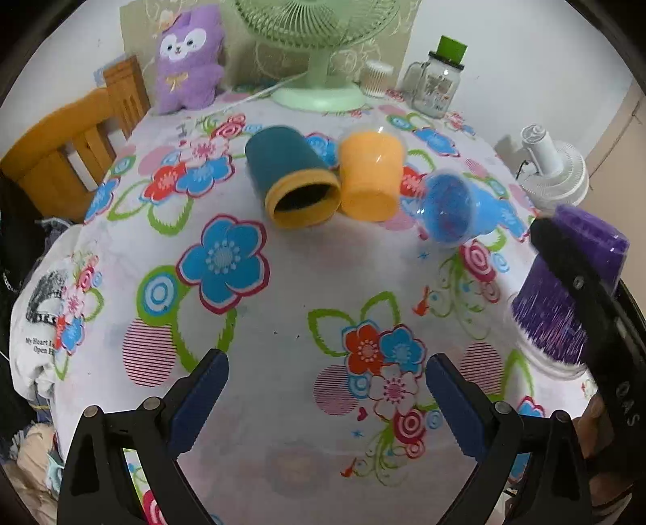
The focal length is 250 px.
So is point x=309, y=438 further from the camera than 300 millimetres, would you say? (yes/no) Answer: No.
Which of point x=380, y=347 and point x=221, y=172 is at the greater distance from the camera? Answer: That's point x=221, y=172.
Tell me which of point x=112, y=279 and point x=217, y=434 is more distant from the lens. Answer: Point x=112, y=279, I'd say.
